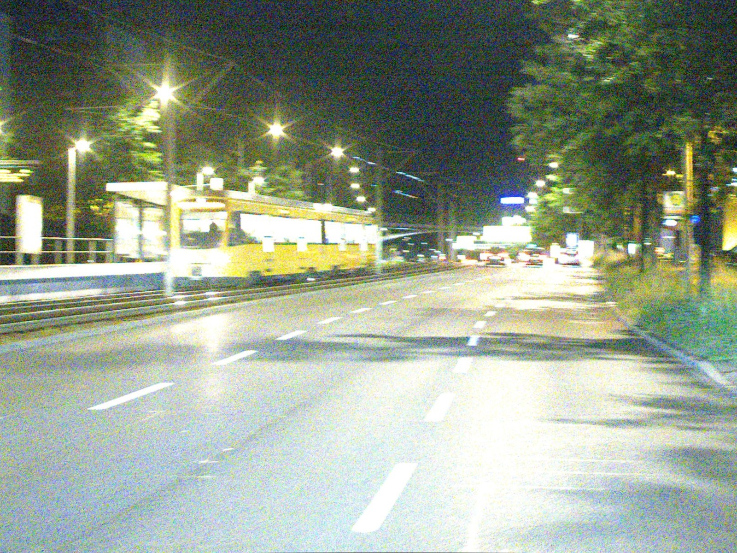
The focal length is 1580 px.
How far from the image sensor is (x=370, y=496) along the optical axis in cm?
1021

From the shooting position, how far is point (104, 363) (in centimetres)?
2033

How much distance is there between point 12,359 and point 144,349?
117 inches

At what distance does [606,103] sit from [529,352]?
2748 centimetres

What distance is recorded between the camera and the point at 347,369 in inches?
824

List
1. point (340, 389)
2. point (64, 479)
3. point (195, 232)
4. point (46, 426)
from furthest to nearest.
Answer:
point (195, 232) → point (340, 389) → point (46, 426) → point (64, 479)

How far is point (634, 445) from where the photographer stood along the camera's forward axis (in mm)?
13185

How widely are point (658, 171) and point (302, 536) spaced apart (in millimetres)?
57973

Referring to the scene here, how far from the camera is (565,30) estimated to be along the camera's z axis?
52561mm

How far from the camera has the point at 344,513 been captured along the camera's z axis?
31.2ft

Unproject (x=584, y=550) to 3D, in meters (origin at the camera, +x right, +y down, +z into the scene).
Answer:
(1.15, 1.45, 8.42)

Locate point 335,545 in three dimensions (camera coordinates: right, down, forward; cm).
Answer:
(-18, 143, 843)

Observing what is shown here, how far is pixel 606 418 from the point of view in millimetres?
15298

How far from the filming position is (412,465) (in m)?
11.8

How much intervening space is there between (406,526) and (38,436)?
4.64 meters

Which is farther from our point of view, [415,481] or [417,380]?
[417,380]

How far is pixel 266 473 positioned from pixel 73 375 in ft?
26.1

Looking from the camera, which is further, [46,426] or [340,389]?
[340,389]

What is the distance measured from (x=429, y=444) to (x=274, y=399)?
378 centimetres

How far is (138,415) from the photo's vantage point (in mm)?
14618

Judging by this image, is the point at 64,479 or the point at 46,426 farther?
the point at 46,426

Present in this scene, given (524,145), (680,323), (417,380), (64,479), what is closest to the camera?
(64,479)

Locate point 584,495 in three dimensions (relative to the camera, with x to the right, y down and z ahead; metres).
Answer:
(1.41, 1.42, 10.28)
